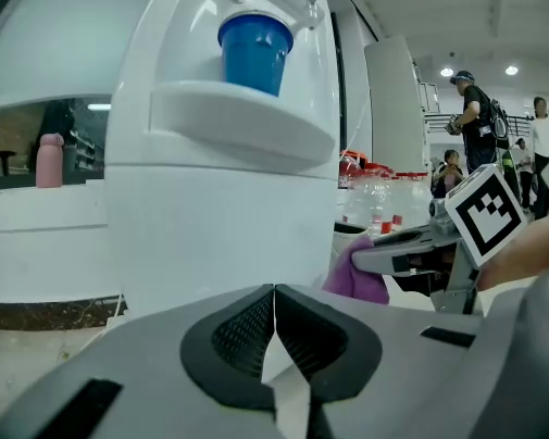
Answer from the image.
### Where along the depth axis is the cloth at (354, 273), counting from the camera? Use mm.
around 203mm

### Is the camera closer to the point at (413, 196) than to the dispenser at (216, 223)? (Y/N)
N

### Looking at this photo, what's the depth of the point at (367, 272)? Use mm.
around 194mm

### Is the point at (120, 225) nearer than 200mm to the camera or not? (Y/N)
Y

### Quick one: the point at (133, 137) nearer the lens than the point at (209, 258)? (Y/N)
Y

